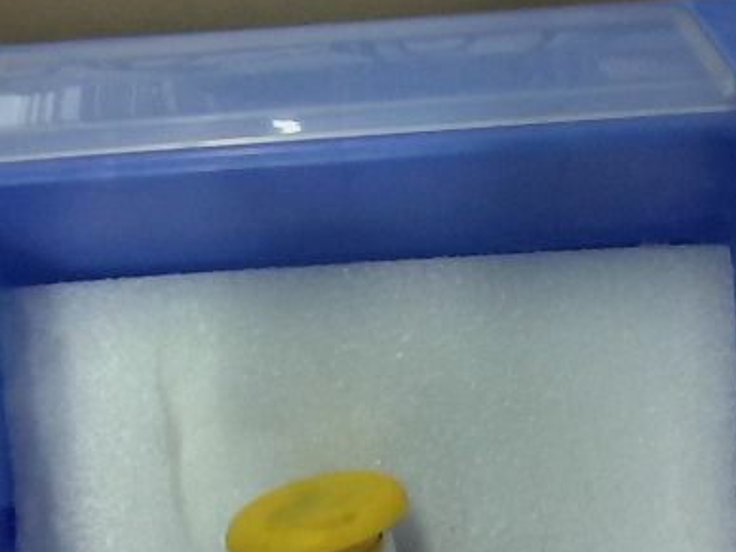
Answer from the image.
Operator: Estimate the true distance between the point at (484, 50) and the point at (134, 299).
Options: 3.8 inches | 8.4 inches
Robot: 3.8 inches
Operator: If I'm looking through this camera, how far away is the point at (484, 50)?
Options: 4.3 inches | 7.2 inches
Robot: 7.2 inches
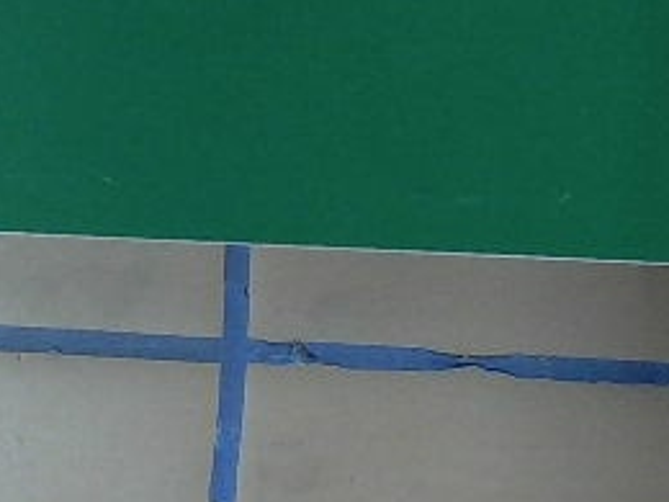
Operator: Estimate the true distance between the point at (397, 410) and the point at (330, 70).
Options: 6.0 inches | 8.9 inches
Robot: 6.0 inches
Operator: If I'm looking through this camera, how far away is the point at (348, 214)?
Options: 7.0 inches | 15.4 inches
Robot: 15.4 inches
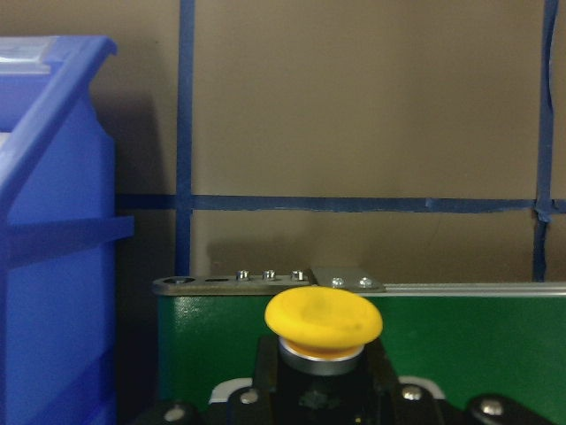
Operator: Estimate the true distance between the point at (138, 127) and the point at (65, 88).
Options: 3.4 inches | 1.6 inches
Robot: 3.4 inches
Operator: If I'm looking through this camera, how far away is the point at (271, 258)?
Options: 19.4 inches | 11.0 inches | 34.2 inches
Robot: 11.0 inches
